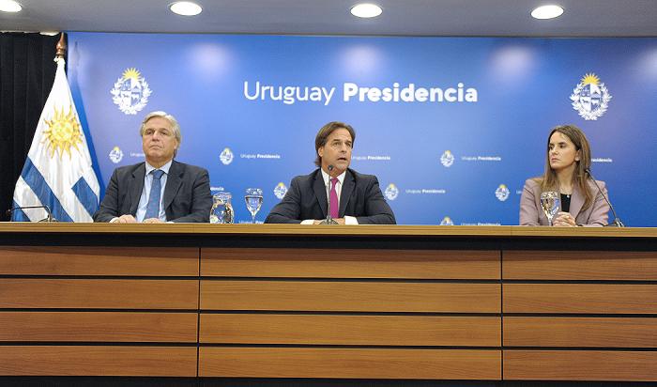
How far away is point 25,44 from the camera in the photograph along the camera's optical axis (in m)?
4.99

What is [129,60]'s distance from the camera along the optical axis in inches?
196

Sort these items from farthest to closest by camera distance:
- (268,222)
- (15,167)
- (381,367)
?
(15,167) > (268,222) > (381,367)

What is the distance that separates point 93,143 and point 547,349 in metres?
4.01

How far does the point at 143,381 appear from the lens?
255 centimetres

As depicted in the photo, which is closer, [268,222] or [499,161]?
[268,222]

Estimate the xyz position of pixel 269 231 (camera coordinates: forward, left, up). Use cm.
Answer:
(253, 26, -17)

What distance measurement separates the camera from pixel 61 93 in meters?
4.80

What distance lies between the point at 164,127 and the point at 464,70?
2.68 m

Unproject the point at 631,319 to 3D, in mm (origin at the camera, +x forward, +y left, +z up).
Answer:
(2549, -1363, -568)

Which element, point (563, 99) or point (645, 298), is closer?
point (645, 298)

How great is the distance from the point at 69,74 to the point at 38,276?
9.40ft

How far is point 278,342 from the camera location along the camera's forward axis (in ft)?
8.38

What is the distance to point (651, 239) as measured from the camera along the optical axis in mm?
2594

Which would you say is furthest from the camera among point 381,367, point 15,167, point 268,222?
point 15,167

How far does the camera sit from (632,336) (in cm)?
253

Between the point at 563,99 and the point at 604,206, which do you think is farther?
the point at 563,99

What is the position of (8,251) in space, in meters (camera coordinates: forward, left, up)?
(2.64, 1.49, -0.27)

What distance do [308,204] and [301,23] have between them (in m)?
1.96

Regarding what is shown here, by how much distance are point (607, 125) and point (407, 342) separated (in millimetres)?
3393

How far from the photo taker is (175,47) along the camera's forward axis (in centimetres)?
502

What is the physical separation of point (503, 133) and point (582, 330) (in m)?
2.69

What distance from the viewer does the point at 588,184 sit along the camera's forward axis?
3.53 meters
